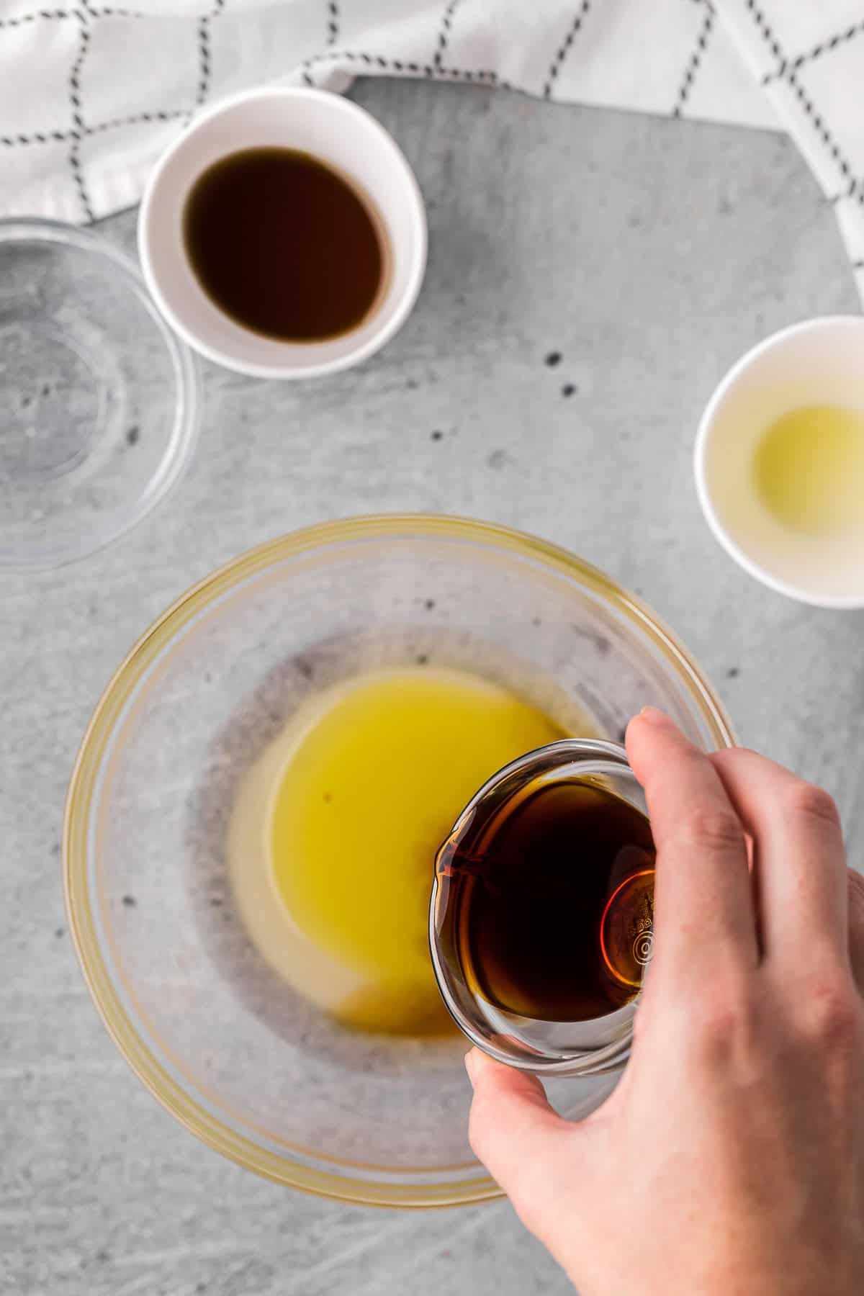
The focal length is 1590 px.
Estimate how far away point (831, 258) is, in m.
0.47
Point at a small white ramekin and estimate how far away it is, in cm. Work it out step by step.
Position in the image: (328, 145)
Edges: (199, 350), (359, 109)
Span in the image = √((359 − 199)² + (350 − 109)²) = 289 px
Physical span ≈ 8.2 cm
Distance = focal length × physical span ÷ span in the image = 1590 × 8.2 ÷ 289 = 45.1 cm
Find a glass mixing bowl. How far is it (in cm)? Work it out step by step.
Position in the image: (188, 797)
Edges: (199, 1134), (442, 518)
Span in the image = √((442 − 199)² + (1134 − 518)²) = 662 px
Physical span ≈ 18.9 cm
Distance = focal length × physical span ÷ span in the image = 1590 × 18.9 ÷ 662 = 45.4 cm
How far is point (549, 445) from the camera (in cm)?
46.9
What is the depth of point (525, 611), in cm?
45.8
